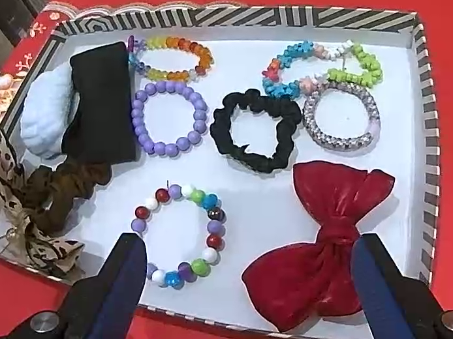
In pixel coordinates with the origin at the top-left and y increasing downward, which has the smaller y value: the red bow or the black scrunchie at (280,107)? The black scrunchie
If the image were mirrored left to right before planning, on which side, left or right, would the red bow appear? Left
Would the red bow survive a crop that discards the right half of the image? No
